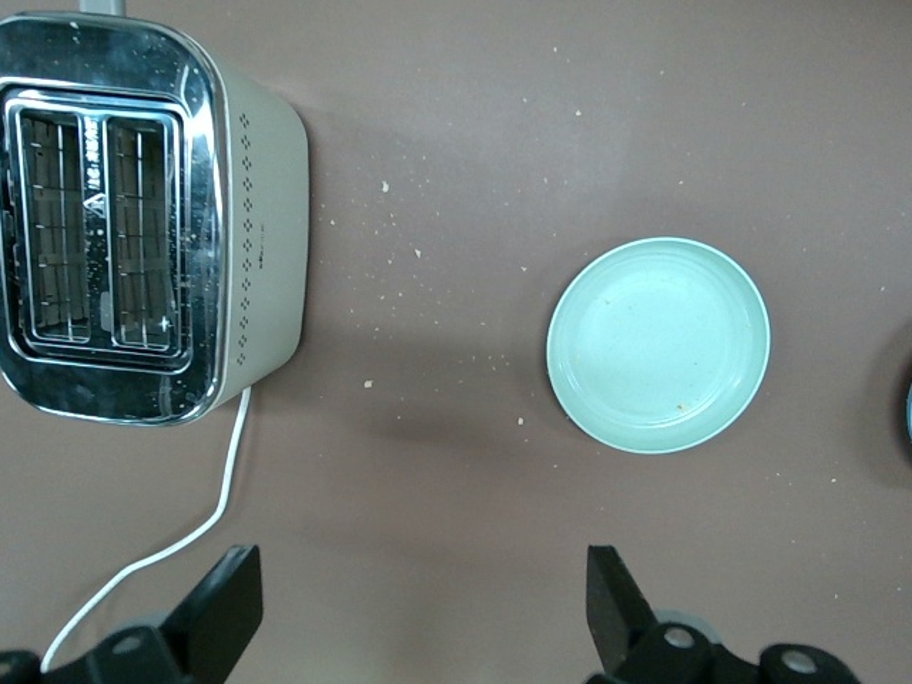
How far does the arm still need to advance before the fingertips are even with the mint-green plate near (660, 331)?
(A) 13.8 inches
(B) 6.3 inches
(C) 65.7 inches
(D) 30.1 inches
A
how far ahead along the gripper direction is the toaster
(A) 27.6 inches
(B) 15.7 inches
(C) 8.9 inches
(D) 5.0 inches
C
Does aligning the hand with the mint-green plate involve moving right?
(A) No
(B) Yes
B
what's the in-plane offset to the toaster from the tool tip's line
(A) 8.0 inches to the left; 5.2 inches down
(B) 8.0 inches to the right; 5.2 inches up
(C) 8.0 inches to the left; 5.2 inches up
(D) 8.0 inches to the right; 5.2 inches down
C
